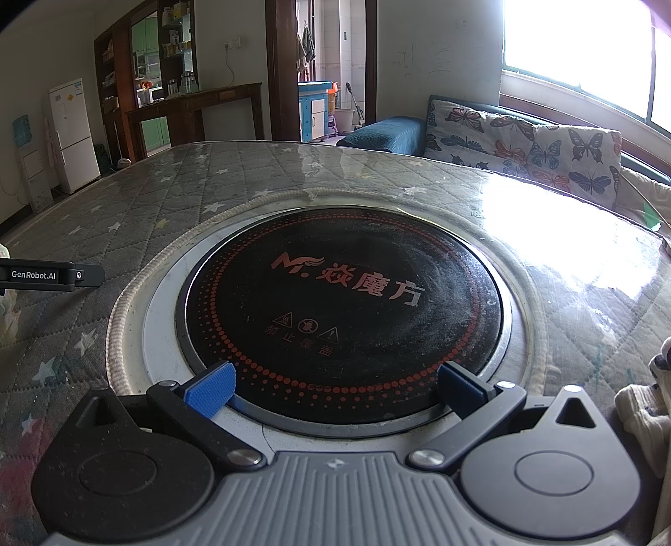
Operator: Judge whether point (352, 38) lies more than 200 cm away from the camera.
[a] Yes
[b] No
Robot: [a] Yes
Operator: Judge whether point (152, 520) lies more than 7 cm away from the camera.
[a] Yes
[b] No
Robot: [b] No
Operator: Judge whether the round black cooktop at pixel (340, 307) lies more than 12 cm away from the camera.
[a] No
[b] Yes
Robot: [b] Yes
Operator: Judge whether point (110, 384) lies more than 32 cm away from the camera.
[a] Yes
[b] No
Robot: [b] No
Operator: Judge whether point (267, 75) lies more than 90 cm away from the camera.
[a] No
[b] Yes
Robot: [b] Yes
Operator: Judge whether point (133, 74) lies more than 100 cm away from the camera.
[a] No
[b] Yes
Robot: [b] Yes
